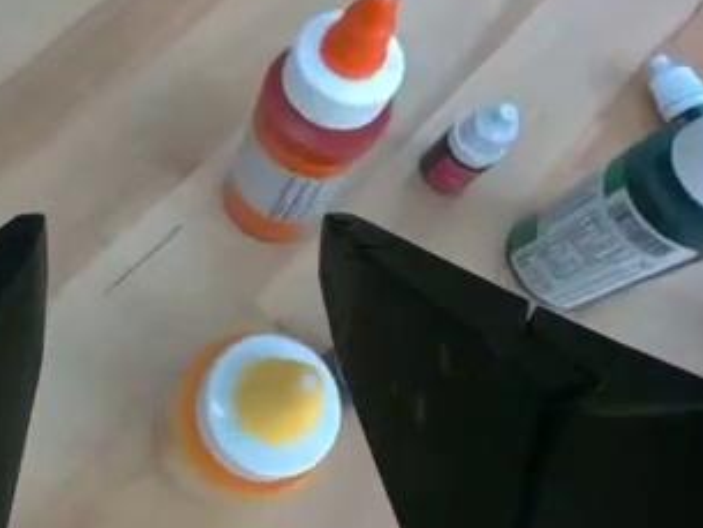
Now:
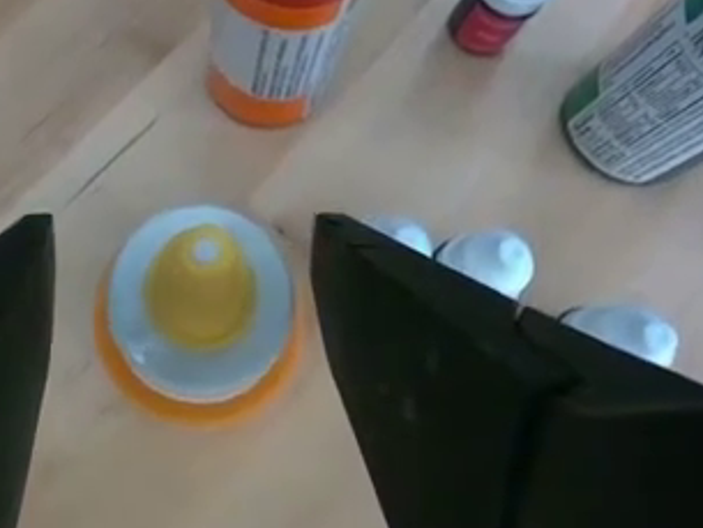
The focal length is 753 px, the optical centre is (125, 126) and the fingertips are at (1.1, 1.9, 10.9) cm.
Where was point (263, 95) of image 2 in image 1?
[277, 218]
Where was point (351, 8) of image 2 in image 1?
[356, 167]
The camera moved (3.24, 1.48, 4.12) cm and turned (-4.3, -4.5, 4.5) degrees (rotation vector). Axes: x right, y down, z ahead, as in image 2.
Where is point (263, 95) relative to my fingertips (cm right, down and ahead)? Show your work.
Same point in image 1: (277, 218)
Lens distortion: small
Without the rotation = (277, 218) rotated by (4.3, 4.5, -4.5) degrees = (343, 148)
Shift in x = 343 − 263 = 80 px
Pixels from centre = 343 − 125 = 218 px
Depth = (focal length × move right − pixels from centre × move ahead) ÷ shift = (753 × 3.24 − 218 × 4.12) ÷ 80 = (2439.72 − 898.16) ÷ 80 = 1541.56 ÷ 80 = 19.3 cm
Right of the camera = (x − centre x) × depth ÷ focal length = (263 − 125) × 19.3 ÷ 753 = 3.5 cm
Down from the camera = (y − centre y) × depth ÷ focal length = (95 − 126) × 19.3 ÷ 753 = -0.8 cm
Offset = (right, down, depth) − fingertips = (3.5, -0.8, 19.3) − (1.1, 1.9, 10.9) = (2.4, -2.7, 8.4) cm
Is that point where the fingertips would close? no
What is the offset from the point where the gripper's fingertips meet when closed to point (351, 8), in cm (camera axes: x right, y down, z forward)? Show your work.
Same point in image 1: (356, 167)
Lens distortion: small
Without the rotation = (356, 167) rotated by (4.3, 4.5, -4.5) degrees = (423, 90)
Shift in y = 90 − 8 = 82 px
Pixels from centre = 90 − 126 = -36 px
Depth = (focal length × move down − pixels from centre × move ahead) ÷ shift = (753 × 1.48 − (-36) × 4.12) ÷ 82 = (1114.44 − (-148.32)) ÷ 82 = 1262.76 ÷ 82 = 15.4 cm
Right of the camera = (x − centre x) × depth ÷ focal length = (351 − 125) × 15.4 ÷ 753 = 4.6 cm
Down from the camera = (y − centre y) × depth ÷ focal length = (8 − 126) × 15.4 ÷ 753 = -2.4 cm
Offset = (right, down, depth) − fingertips = (4.6, -2.4, 15.4) − (1.1, 1.9, 10.9) = (3.5, -4.3, 4.5) cm
Is that point where the fingertips would close? no
